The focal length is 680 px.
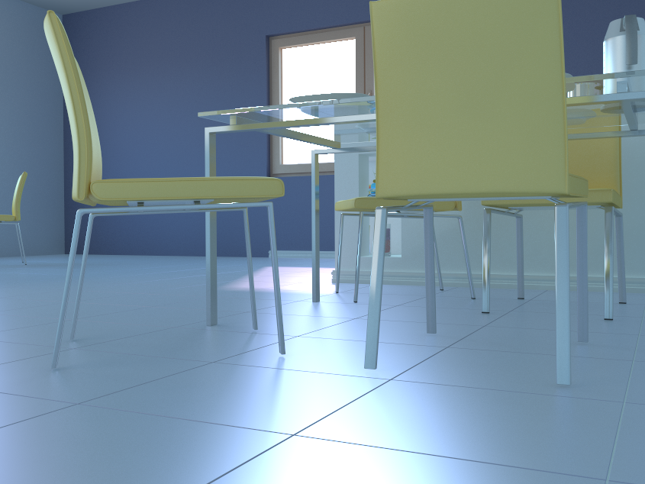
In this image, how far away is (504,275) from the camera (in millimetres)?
2920

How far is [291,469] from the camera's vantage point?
77cm

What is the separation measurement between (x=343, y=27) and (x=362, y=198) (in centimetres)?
371

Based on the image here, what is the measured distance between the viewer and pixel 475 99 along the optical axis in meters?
1.21

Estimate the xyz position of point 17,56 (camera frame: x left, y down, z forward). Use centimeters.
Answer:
(296, -180, 665)

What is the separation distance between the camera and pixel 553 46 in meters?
1.15

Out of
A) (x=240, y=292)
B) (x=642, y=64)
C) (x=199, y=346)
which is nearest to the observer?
(x=199, y=346)

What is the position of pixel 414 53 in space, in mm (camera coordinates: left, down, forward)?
(-169, -348, 1241)

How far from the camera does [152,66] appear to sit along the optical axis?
6.61 m

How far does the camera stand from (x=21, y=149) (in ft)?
22.0

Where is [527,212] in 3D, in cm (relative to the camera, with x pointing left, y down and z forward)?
(-88, -13, 288)

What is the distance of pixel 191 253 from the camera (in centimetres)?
644

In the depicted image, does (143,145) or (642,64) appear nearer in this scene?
(642,64)

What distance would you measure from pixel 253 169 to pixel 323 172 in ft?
2.21

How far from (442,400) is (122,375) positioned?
0.60m

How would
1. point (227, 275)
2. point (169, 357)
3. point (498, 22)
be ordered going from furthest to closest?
point (227, 275)
point (169, 357)
point (498, 22)

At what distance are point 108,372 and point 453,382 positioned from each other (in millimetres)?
652

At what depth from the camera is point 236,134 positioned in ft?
20.3

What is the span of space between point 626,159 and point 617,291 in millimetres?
533

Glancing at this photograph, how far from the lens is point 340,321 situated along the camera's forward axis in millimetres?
1975

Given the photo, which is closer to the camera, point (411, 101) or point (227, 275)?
point (411, 101)

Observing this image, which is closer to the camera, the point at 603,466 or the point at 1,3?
the point at 603,466

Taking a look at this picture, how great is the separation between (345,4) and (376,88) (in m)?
4.67
